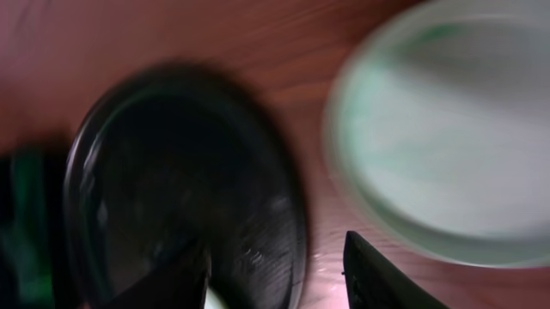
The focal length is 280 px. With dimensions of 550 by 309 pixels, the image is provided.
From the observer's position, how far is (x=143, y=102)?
338 millimetres

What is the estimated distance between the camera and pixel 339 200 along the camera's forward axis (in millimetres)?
249

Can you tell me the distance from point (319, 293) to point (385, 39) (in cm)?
23.2

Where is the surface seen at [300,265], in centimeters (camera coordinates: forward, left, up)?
(26.0, -2.6, -10.5)

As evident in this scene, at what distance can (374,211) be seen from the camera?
0.236m

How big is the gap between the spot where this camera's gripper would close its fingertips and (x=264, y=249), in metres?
0.192

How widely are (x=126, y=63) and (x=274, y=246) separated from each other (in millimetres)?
297

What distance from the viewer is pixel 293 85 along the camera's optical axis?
10.38 inches

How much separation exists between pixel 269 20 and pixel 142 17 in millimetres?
181

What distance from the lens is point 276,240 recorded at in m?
0.271

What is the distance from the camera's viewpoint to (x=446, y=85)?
8.15 inches

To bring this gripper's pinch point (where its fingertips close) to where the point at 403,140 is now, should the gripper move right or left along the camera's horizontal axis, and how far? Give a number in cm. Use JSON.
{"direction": "right", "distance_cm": 10.2}

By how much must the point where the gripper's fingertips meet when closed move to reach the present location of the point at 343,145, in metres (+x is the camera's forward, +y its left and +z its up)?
(0.139, -0.059, 0.041)

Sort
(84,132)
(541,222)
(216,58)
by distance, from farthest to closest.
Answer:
1. (84,132)
2. (216,58)
3. (541,222)

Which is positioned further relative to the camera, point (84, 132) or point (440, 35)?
point (84, 132)

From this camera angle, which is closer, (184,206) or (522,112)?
(522,112)

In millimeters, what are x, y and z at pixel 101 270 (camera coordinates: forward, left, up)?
(383, 237, -163)

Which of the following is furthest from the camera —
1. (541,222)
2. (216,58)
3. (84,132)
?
(84,132)

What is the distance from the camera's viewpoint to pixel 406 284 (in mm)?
61

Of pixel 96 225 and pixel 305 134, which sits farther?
pixel 96 225

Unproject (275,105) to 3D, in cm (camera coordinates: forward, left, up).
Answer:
(27.3, -0.3, 4.7)

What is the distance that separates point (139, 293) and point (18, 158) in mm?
491

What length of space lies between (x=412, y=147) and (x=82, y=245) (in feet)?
1.433

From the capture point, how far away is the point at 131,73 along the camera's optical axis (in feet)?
1.170

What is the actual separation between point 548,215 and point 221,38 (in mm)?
313

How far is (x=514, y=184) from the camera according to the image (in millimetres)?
194

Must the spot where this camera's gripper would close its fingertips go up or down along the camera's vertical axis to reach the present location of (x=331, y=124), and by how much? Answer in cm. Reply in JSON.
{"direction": "up", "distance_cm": 6.0}
